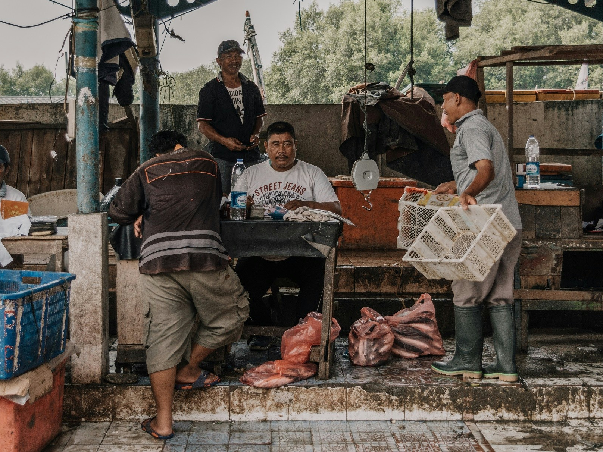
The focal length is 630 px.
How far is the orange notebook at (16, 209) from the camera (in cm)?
490.2
